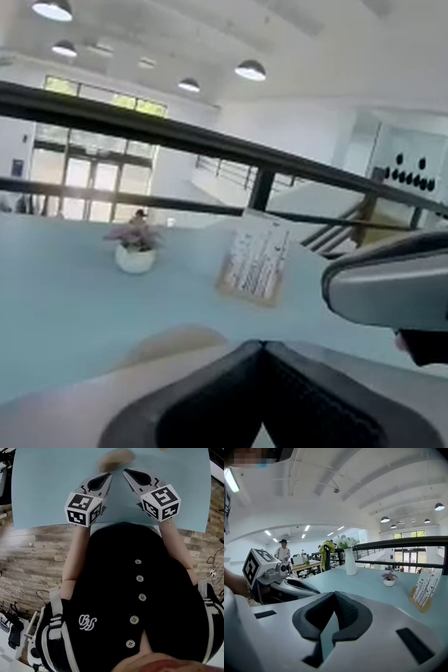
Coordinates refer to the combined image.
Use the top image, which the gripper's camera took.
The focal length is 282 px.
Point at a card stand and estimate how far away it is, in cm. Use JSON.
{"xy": [262, 260], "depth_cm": 46.4}
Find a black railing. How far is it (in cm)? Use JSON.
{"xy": [128, 125], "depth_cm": 65.1}
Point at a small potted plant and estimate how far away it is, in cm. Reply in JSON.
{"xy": [136, 251], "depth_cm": 40.2}
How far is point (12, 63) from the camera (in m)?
4.372
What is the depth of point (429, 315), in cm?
10.7
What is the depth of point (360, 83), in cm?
428.0
